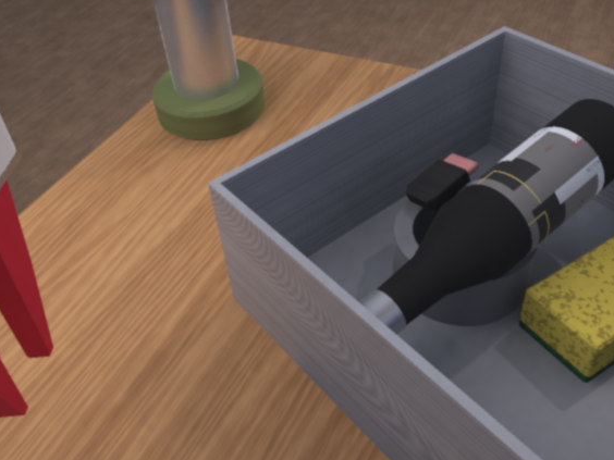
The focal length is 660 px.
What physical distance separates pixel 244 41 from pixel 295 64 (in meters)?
0.092

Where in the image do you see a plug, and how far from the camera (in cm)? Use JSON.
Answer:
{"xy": [441, 182], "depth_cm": 50.1}

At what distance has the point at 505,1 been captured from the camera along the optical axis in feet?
7.159

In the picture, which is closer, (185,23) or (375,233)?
(375,233)

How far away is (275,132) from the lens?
68.6cm

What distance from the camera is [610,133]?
0.453 m

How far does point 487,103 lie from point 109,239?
1.179 feet

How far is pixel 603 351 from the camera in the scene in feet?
1.400

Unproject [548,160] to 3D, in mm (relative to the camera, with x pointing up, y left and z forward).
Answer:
(46, -158, 439)

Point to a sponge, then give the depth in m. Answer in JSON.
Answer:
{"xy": [603, 306], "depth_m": 0.443}

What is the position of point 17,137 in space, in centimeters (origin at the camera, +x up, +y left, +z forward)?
(25.6, 80.0, 181.9)

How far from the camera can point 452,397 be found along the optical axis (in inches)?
12.37

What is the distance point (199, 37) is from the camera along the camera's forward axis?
62.8 cm

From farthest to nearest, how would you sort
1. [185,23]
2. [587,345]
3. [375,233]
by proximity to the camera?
[185,23] → [375,233] → [587,345]

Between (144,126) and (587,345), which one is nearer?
(587,345)

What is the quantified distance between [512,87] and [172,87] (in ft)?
1.122

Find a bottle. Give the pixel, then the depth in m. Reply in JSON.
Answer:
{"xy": [511, 209], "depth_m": 0.420}

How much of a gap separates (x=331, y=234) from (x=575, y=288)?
0.193 metres

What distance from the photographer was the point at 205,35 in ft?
2.061

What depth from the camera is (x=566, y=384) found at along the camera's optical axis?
448mm
